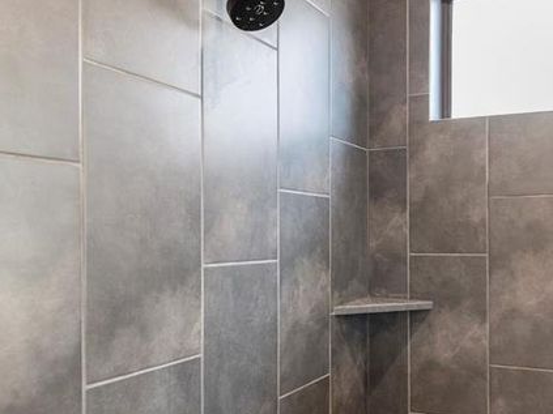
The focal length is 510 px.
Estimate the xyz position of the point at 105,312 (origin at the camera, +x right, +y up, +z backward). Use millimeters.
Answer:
(-301, -198, -1021)

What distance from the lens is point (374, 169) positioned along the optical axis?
196 centimetres

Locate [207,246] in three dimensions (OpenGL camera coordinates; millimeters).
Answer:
(-148, -94, -1247)

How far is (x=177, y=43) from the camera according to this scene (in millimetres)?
1199

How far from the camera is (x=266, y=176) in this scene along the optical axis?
1444 millimetres

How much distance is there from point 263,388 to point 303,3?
1.15m

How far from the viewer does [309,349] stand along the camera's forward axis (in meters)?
1.58

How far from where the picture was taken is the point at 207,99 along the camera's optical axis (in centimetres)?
127

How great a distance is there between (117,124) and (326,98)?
2.77ft

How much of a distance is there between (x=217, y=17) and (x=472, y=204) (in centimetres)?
103

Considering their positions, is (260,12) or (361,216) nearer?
(260,12)

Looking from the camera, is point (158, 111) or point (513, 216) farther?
point (513, 216)

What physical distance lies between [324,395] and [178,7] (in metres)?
1.18

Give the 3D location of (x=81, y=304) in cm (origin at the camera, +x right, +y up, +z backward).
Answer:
(-33, -18, -98)

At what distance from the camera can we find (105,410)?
101 cm

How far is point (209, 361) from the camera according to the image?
1236 mm

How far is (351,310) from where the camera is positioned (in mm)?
1686

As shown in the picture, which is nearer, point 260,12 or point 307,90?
point 260,12

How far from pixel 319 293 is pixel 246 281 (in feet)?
1.21

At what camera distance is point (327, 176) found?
67.8 inches

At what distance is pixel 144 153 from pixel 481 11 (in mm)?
1514
